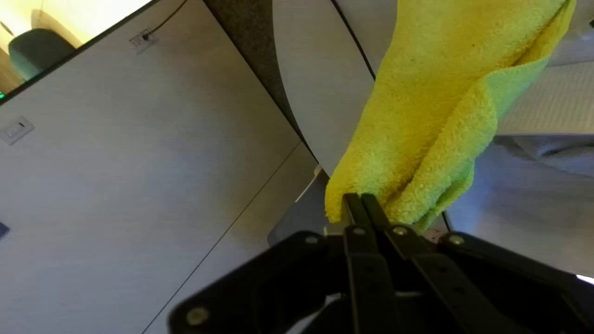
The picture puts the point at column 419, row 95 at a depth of 0.6 ft.
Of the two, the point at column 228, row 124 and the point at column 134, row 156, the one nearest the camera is the point at column 134, row 156.
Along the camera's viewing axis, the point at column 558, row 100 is 1.4 ft out.
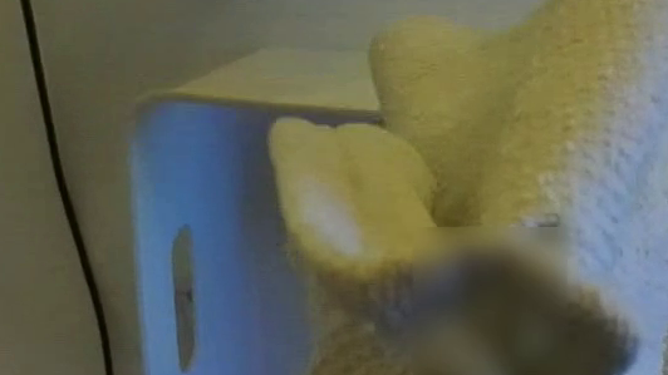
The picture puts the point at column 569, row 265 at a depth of 0.4 ft.
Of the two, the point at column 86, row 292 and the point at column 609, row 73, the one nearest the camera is the point at column 609, row 73.
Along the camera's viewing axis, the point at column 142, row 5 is 2.1 ft out.
